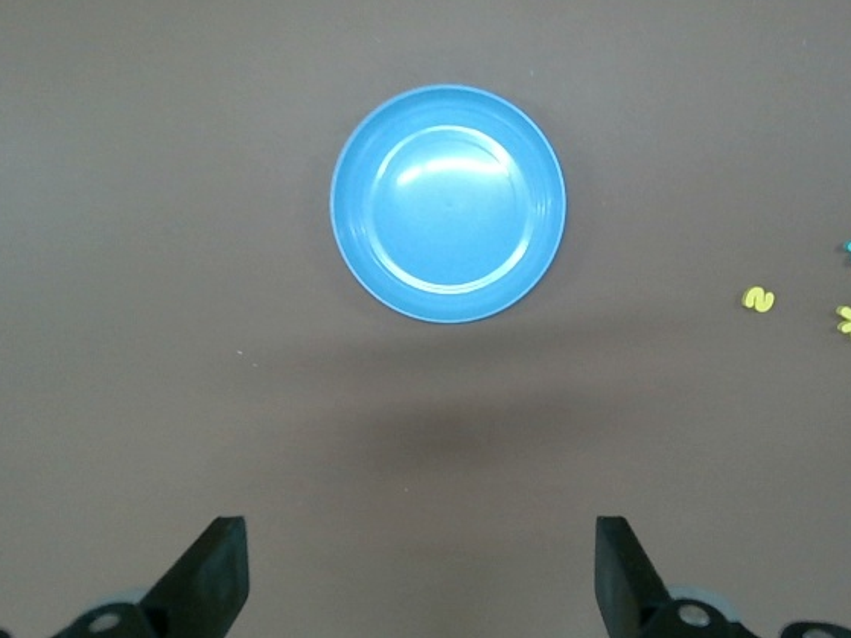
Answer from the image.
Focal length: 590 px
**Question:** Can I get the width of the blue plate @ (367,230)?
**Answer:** roughly 0.198 m

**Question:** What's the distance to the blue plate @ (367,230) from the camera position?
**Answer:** roughly 0.510 m

